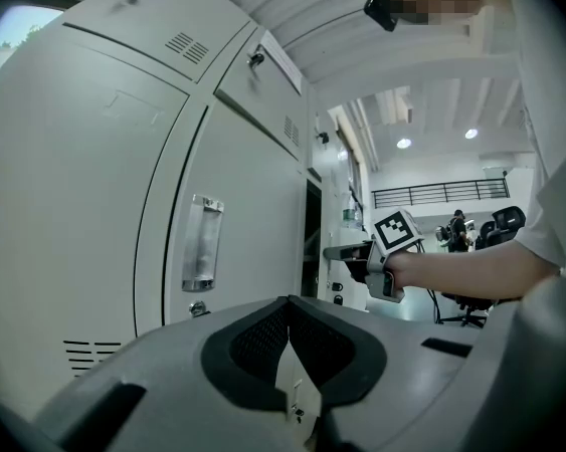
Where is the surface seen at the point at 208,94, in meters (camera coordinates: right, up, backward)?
(-0.114, 0.202, -0.174)

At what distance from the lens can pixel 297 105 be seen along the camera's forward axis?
0.385 meters

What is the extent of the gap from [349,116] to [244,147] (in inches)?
194.51

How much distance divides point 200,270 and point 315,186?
378 mm

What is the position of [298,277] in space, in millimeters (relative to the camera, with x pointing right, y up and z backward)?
(35, -122, -345)

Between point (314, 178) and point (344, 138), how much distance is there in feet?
17.032

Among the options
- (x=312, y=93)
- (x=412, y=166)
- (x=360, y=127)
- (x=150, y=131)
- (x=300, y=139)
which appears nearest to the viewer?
(x=150, y=131)

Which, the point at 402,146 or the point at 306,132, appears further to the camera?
the point at 402,146

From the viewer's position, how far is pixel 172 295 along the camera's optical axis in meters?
0.134

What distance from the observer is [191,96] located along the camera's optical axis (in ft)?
0.504

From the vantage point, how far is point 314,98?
0.493m

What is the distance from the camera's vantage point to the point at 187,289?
0.146 m

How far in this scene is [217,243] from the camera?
0.597ft

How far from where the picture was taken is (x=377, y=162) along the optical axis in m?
5.302

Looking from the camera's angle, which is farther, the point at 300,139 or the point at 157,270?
the point at 300,139

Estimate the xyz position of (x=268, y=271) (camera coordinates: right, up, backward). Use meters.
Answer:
(-0.025, -0.081, -0.261)

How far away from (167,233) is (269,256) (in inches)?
6.58

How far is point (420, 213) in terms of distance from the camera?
4.349m

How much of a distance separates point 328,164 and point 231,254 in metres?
0.489

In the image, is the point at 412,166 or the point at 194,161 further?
the point at 412,166

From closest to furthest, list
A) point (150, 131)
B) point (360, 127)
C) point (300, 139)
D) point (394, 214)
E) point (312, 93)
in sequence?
1. point (150, 131)
2. point (394, 214)
3. point (300, 139)
4. point (312, 93)
5. point (360, 127)

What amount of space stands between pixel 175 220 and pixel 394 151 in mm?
6886

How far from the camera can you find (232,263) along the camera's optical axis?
19.9cm
